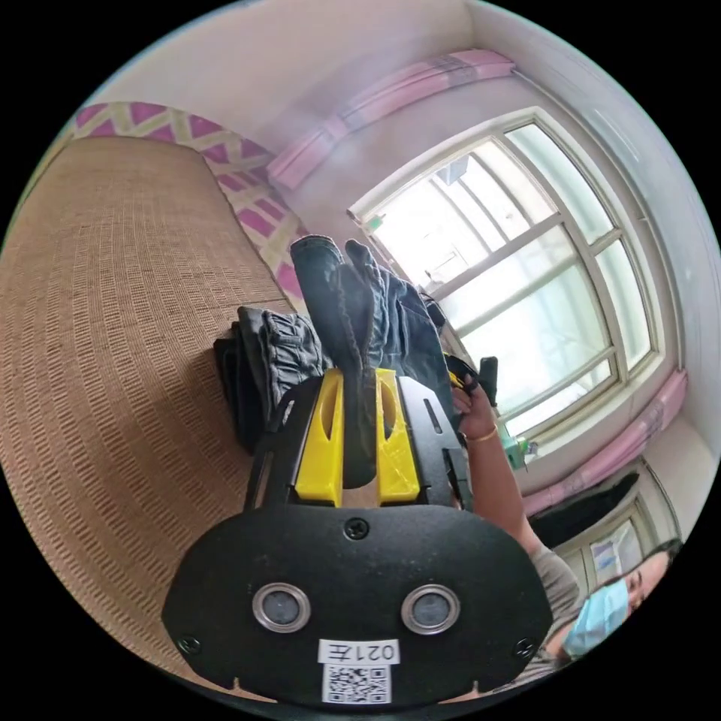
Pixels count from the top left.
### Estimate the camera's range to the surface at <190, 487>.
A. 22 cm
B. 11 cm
A

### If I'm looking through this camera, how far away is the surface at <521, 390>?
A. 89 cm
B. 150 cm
B

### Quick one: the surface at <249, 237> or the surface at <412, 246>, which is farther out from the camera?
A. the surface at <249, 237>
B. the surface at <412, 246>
B

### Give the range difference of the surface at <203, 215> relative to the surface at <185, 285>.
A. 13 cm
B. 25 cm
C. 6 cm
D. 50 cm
A

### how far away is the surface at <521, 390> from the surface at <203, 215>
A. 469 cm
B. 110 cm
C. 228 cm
C

